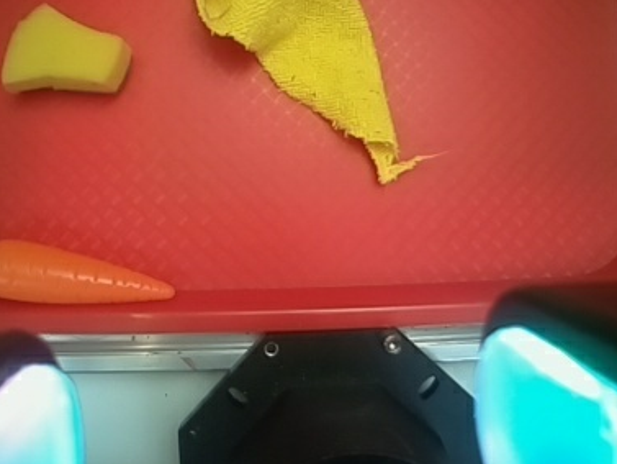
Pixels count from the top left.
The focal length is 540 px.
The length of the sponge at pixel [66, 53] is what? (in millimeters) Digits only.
66

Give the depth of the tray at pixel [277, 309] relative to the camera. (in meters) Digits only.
0.267

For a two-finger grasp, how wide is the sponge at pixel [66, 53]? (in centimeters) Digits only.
3.9

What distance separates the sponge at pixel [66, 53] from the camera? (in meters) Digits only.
0.278

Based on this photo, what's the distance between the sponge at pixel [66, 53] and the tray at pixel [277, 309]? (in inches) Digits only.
6.7

